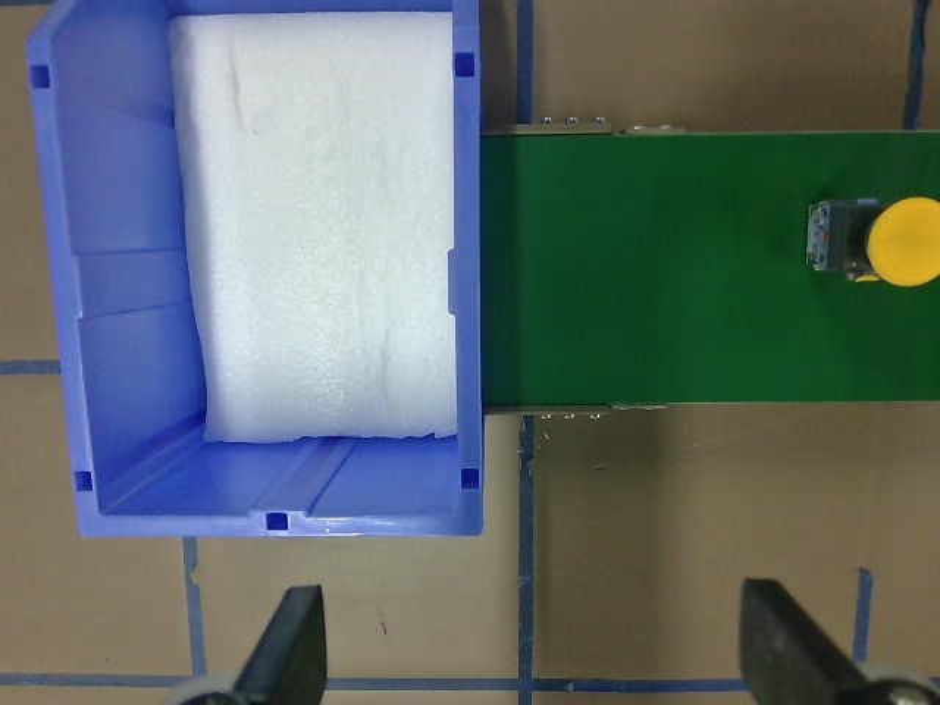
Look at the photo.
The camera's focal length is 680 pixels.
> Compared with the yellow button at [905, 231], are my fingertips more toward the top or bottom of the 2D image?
The fingertips are closer to the bottom edge than the yellow button at [905, 231].
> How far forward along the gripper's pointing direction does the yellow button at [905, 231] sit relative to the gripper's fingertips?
Approx. 155 mm.
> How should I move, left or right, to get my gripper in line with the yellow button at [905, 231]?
For the yellow button at [905, 231], it's right.
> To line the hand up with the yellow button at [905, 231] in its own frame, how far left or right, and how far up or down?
Move 179 mm right and 96 mm up.
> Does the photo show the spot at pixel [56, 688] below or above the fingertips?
In the photo, the spot at pixel [56, 688] is below the fingertips.
